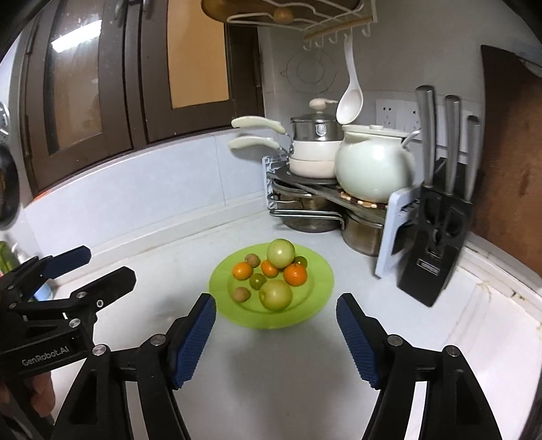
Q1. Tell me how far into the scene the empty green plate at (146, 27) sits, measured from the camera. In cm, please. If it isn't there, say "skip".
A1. skip

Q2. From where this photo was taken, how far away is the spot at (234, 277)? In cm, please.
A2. 39.6

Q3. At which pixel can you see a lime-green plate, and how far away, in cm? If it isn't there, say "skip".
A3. (322, 276), 36.7 cm

